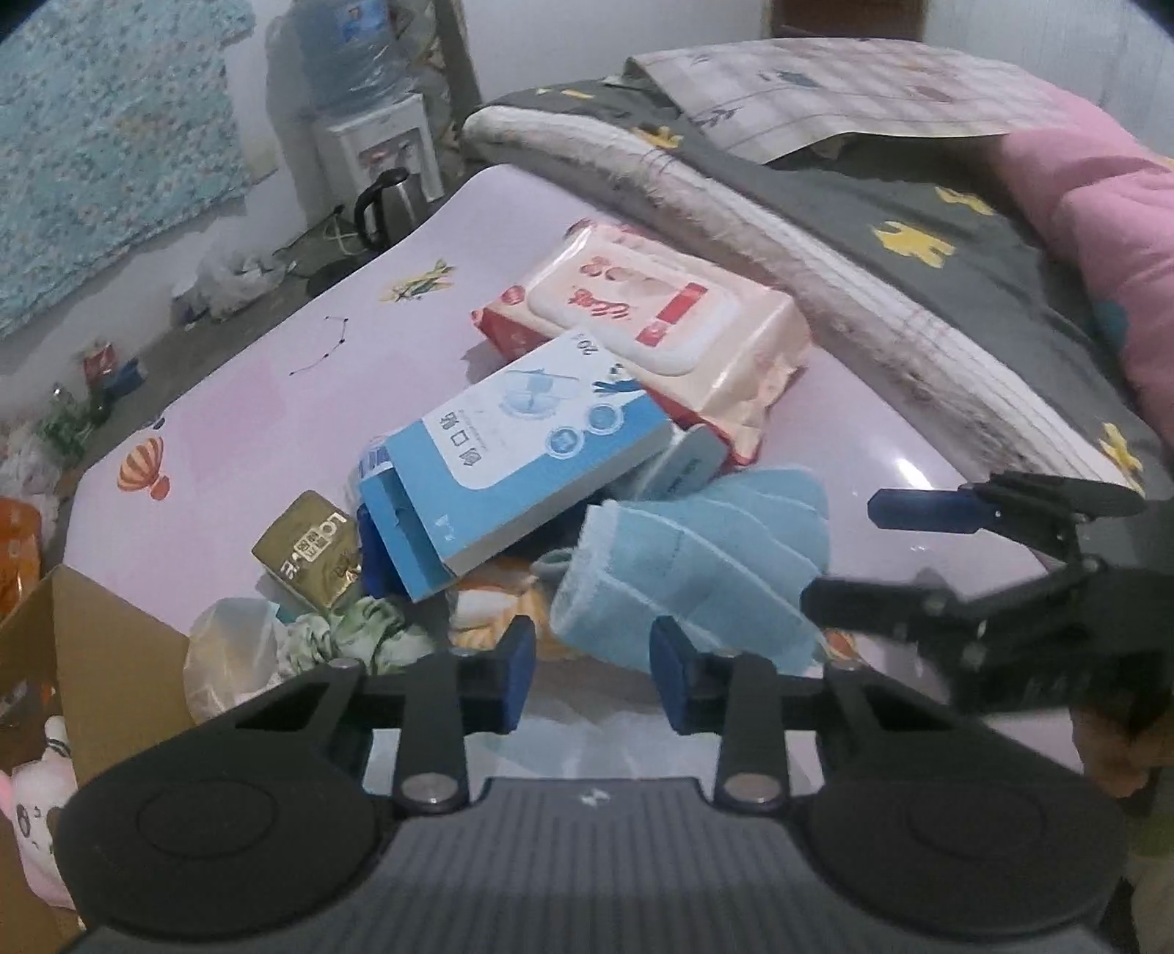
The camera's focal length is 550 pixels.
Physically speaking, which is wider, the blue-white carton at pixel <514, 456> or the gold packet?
blue-white carton

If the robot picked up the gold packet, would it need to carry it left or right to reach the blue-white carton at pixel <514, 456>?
right

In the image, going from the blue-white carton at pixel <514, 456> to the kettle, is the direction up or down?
up

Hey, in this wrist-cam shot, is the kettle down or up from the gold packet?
up

